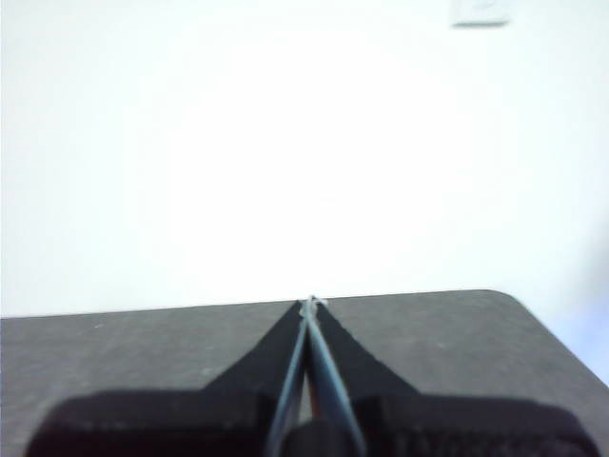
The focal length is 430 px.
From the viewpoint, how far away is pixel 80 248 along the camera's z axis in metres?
0.729

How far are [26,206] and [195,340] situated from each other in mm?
353

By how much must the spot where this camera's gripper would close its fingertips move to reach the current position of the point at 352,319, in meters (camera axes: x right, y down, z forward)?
(0.069, 0.131, 0.594)

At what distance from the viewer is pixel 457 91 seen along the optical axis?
69.1cm

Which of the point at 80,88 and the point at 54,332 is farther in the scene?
the point at 54,332

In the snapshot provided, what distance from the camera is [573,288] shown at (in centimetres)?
81.9

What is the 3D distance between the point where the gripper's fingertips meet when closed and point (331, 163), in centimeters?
59.6

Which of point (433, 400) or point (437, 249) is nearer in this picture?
point (433, 400)

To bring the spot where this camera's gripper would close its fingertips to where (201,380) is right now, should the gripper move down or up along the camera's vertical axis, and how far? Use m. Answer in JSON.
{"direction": "down", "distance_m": 0.184}

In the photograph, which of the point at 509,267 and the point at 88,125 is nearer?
the point at 88,125

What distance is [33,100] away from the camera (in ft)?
2.140

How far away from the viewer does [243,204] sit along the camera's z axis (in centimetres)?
72.5

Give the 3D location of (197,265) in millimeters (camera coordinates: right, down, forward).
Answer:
(-202, 67, 755)

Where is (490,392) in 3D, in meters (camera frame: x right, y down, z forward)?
(0.229, 0.213, 0.553)

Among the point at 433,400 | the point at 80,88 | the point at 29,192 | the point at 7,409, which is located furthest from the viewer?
the point at 29,192

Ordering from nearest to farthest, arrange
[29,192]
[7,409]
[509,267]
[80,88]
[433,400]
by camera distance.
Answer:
[433,400] → [7,409] → [80,88] → [29,192] → [509,267]

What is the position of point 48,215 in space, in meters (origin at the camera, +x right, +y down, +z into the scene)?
(-0.433, -0.019, 0.707)

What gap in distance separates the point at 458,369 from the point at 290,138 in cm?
42.9

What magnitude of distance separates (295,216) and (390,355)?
0.274 metres

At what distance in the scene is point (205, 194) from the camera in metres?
0.715

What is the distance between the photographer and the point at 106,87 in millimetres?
655

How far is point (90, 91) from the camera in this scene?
2.148ft

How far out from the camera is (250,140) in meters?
0.696

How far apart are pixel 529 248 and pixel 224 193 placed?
0.553 meters

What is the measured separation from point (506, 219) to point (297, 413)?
2.425ft

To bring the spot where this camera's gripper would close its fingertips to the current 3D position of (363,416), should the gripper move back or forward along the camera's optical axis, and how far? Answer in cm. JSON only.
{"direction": "back", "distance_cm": 6.8}

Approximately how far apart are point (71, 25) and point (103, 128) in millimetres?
149
